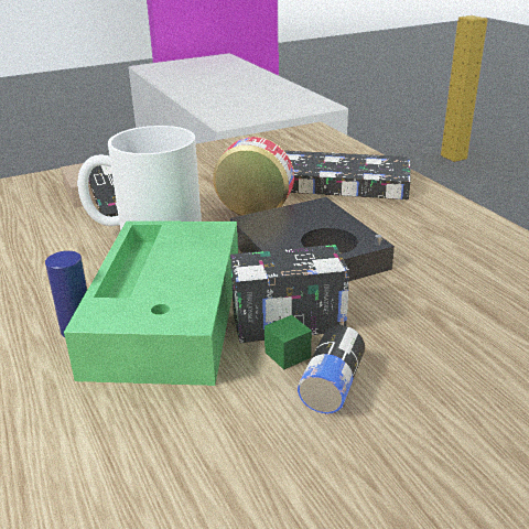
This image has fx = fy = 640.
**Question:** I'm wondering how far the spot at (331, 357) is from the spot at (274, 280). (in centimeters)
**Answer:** 7.9

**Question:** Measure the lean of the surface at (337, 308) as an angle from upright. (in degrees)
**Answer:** 0

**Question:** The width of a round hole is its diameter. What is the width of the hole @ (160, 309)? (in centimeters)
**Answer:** 1.4

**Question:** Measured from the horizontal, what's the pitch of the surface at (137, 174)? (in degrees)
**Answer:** 90

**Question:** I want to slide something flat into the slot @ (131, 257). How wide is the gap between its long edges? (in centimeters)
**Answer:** 2.9

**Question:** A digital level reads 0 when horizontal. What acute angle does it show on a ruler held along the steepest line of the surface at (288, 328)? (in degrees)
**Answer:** 0

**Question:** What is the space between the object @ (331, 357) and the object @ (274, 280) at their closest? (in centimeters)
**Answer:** 2.7

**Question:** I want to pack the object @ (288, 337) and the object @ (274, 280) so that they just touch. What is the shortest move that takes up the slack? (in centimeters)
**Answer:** 0.4

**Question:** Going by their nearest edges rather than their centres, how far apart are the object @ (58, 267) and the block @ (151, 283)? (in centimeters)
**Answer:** 0.5

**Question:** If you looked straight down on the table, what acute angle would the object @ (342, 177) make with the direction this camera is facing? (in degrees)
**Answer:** 78

